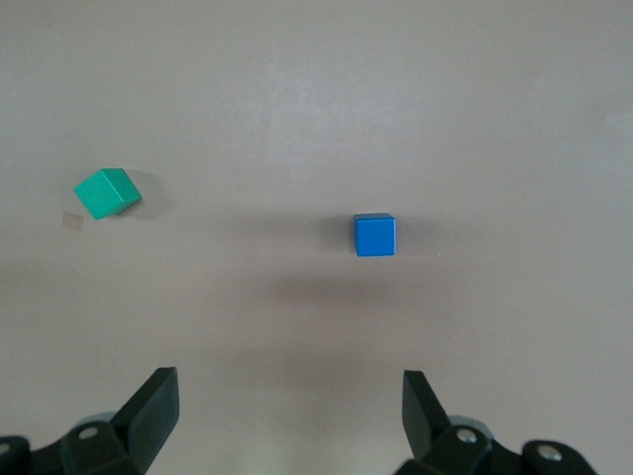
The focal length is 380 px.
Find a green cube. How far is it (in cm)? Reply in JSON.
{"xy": [109, 192], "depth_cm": 48.7}
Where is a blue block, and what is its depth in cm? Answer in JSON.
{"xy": [374, 230], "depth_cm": 49.2}
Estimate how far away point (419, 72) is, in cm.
49.5
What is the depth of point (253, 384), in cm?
59.5
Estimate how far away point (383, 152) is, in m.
0.52
